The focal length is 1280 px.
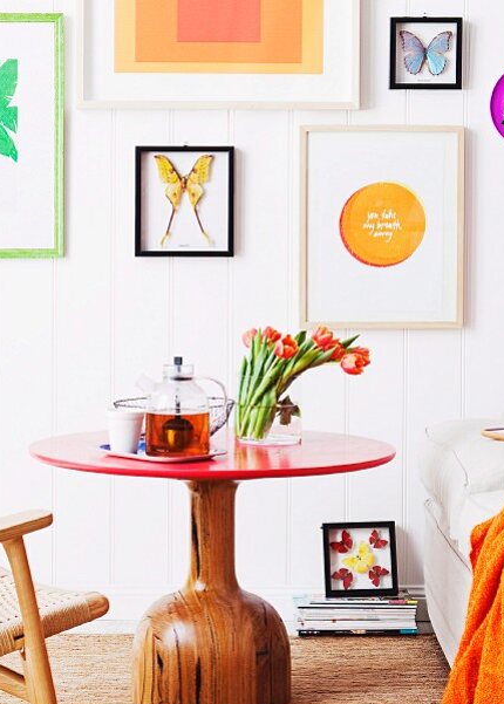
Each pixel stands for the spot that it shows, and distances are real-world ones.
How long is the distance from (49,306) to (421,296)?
1.05 m

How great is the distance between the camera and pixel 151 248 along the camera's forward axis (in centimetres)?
361

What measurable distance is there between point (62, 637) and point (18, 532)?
1.42m

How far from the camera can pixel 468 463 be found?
2.87 meters

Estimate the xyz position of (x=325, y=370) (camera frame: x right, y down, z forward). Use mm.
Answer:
(207, 53, 3633)

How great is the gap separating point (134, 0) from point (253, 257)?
0.79 metres

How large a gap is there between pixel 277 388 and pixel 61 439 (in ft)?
1.73

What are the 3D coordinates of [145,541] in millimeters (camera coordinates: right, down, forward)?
(-303, 541, 3665)

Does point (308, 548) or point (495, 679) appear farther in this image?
point (308, 548)

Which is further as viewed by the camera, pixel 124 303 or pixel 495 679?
pixel 124 303

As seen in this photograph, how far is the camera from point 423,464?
3334 millimetres

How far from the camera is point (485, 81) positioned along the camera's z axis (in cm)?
360

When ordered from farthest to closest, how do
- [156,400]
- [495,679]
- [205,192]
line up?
[205,192], [156,400], [495,679]

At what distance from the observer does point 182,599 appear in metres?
2.90

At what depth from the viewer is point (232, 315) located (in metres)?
3.64

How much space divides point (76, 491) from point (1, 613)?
133 cm

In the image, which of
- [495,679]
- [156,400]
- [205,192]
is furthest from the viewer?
[205,192]

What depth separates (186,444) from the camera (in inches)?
105

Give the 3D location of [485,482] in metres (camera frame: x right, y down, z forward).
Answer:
(0.49, 0.27, 2.71)

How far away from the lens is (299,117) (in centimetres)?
360

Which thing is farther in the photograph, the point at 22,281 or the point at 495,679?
the point at 22,281

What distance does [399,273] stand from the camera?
362 centimetres

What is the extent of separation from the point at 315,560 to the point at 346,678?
1.81 ft
